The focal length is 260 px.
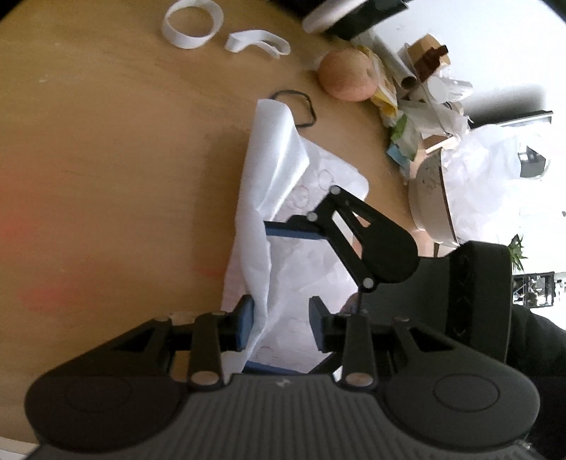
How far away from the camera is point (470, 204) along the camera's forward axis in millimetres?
317

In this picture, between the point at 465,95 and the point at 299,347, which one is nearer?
the point at 299,347

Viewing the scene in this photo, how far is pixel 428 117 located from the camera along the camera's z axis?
0.380m

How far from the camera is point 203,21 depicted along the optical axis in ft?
0.640

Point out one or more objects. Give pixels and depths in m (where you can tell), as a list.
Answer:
- wooden table (106, 159): 0.144 m
- white non-woven shopping bag (268, 184)
- peach-coloured fruit (346, 76): 0.264 m

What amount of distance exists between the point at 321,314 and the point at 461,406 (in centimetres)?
7.1

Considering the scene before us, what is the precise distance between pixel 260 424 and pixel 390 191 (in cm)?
40.0

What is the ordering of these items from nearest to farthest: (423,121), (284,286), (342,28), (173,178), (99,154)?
(99,154) → (173,178) → (284,286) → (342,28) → (423,121)

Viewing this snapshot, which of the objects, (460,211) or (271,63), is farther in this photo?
(460,211)

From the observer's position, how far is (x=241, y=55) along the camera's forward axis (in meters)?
0.223

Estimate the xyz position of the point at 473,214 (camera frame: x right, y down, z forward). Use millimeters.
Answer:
(289, -35, 317)

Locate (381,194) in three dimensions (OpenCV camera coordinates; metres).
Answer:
(0.148, -0.064, 0.365)

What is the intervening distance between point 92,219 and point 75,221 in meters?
0.012

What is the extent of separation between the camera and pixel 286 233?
19.3 cm

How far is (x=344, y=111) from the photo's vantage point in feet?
1.069

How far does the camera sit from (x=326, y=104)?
11.86 inches

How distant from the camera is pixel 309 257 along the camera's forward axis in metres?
0.236
